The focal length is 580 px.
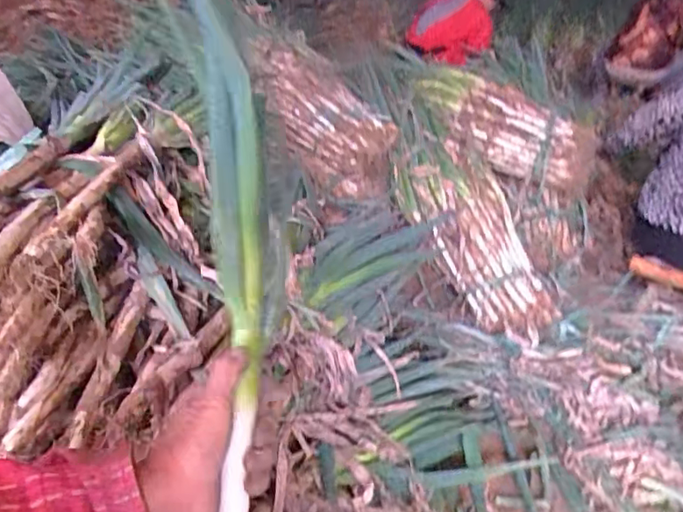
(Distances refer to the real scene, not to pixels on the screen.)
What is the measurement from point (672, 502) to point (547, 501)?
0.647 feet

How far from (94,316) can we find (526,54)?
5.554ft

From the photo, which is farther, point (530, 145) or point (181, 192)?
point (530, 145)

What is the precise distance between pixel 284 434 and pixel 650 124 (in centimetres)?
129.3

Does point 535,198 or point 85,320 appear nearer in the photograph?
point 85,320

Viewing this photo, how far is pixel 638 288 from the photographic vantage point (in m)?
1.492

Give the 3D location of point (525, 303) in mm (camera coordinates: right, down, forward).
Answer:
(421, 110, 1376)

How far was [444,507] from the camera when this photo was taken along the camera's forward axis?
939 mm

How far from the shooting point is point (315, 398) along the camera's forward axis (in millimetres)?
841

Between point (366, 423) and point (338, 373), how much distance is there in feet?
0.288

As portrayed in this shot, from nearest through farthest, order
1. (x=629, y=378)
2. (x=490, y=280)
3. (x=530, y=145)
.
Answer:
1. (x=629, y=378)
2. (x=490, y=280)
3. (x=530, y=145)

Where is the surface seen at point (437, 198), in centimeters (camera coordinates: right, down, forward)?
(23.2, -14.1, 145.1)

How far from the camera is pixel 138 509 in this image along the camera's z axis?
12.90 inches

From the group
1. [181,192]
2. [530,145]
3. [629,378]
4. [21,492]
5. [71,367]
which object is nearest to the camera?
[21,492]

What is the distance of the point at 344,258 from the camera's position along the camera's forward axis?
3.153ft

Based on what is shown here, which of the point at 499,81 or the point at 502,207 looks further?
the point at 499,81

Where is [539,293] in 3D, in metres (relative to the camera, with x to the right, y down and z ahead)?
(0.460, 0.087, 1.400)

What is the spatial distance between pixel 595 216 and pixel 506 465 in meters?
1.016

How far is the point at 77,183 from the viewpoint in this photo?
0.720 meters

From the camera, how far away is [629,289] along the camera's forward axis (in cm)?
151.2

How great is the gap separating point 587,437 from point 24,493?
3.388 feet

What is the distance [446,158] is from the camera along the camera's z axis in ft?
5.042

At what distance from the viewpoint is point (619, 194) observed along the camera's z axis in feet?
5.740
